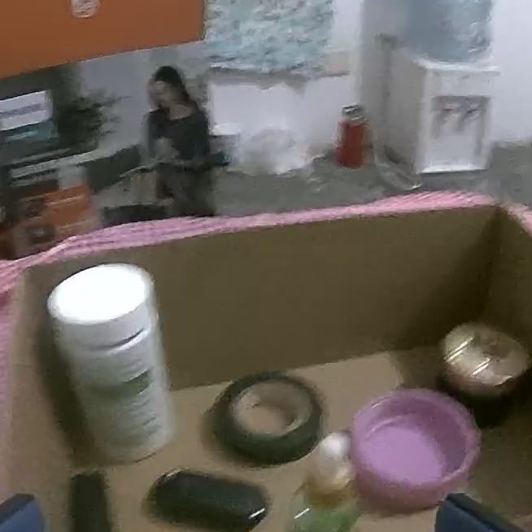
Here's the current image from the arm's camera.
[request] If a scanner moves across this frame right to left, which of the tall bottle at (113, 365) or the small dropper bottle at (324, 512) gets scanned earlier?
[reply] The small dropper bottle.
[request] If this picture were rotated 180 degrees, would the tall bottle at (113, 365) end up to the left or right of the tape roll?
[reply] Right.
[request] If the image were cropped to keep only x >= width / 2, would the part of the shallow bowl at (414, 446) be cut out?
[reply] No.
